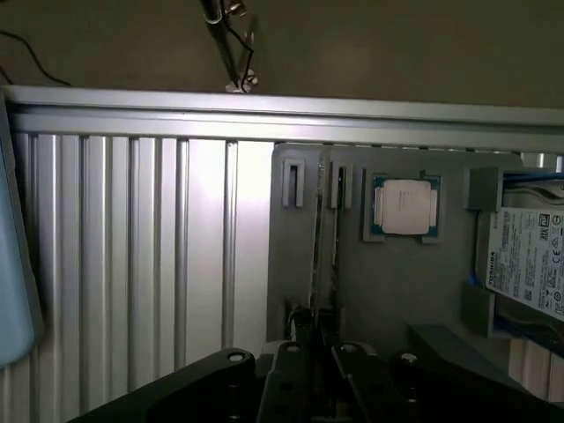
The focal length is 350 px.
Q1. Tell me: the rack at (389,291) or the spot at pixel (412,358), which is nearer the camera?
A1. The spot at pixel (412,358).

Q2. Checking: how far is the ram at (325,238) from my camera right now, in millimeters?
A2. 275 mm.

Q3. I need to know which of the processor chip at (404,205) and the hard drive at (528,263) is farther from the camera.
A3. The processor chip.

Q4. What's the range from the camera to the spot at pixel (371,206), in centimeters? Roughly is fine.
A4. 27 cm.

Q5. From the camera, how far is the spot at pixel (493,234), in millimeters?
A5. 255 mm.

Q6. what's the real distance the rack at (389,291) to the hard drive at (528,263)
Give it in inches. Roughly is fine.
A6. 4 in.

